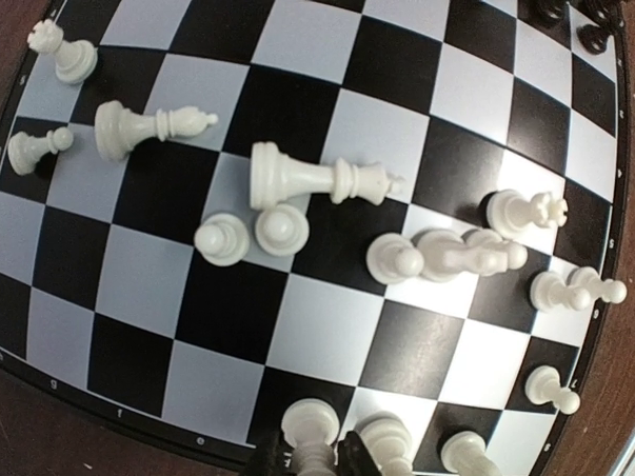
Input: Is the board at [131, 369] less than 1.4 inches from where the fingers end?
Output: No.
